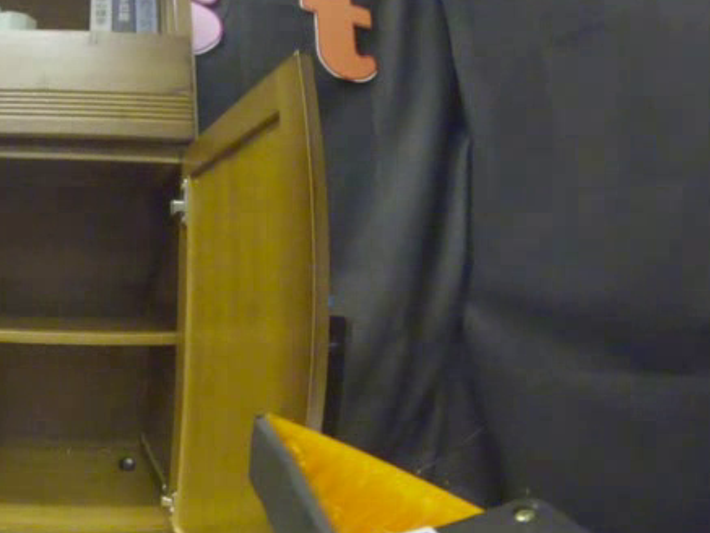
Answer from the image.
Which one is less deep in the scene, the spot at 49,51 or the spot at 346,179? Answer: spot at 49,51
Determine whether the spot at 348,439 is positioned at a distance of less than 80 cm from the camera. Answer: nope
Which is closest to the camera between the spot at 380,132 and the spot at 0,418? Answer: spot at 0,418
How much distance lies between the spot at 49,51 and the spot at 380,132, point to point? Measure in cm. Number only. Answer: 79
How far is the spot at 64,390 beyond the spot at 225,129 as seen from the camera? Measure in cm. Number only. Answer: 36
